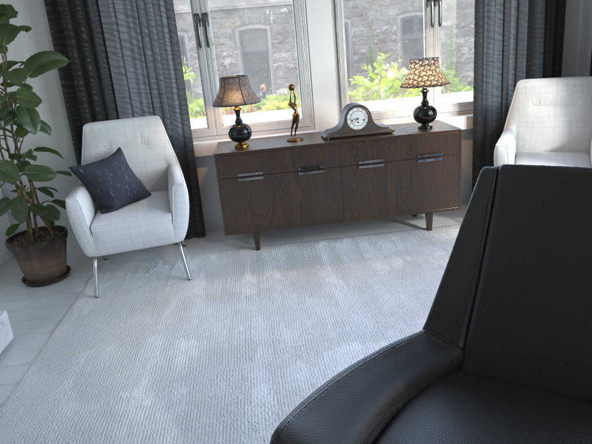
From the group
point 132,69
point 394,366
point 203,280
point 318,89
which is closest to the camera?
point 394,366

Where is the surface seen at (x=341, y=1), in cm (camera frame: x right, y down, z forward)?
(28, -121, 310)

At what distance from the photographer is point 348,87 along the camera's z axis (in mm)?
3281

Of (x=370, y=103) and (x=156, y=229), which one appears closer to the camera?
(x=156, y=229)

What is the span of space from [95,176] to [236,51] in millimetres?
1156

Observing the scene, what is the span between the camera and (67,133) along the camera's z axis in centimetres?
319

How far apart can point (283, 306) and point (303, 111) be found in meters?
1.41

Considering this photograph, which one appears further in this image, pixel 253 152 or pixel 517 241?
pixel 253 152

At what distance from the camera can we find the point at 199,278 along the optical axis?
8.94 feet

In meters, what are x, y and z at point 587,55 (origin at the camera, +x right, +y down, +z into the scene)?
(1.88, -0.95, 3.32)

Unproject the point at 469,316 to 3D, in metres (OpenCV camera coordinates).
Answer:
(0.43, 0.28, 1.27)

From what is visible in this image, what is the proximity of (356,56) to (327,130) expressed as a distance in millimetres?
593

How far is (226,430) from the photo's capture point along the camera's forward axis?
162cm

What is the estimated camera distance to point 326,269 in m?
2.70

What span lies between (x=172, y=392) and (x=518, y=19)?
9.30 ft

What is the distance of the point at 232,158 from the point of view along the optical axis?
2825 mm

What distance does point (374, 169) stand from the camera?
2915 mm

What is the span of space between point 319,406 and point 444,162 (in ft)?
7.06

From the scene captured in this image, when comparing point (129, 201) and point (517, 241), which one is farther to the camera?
point (129, 201)

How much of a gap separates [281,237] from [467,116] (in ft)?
4.71

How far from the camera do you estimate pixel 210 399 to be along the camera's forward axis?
1769mm

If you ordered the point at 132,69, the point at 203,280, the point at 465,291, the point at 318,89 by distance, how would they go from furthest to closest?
the point at 318,89 > the point at 132,69 > the point at 203,280 > the point at 465,291

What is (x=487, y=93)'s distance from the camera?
3218 millimetres
